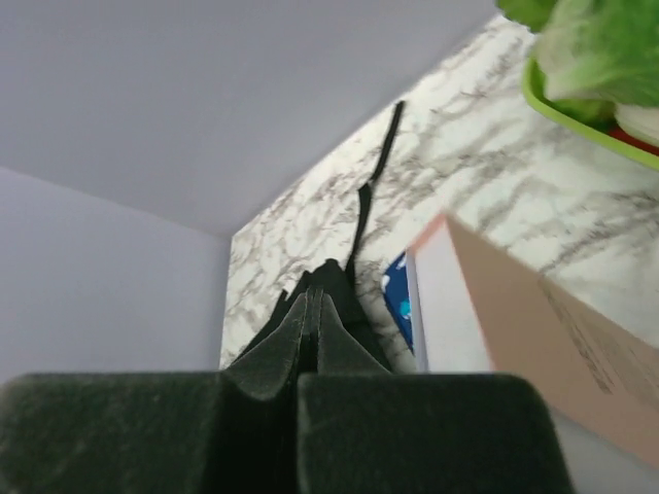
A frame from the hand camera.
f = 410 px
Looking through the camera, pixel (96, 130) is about 74.4 centimetres away.
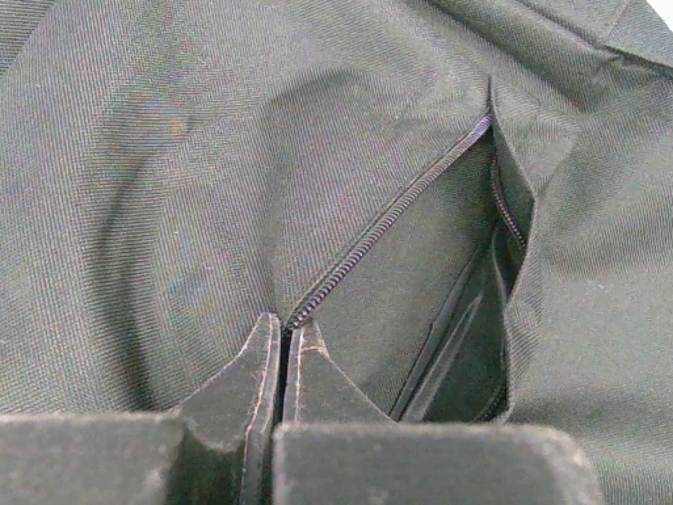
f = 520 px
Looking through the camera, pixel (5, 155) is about 18.4 centimetres away.
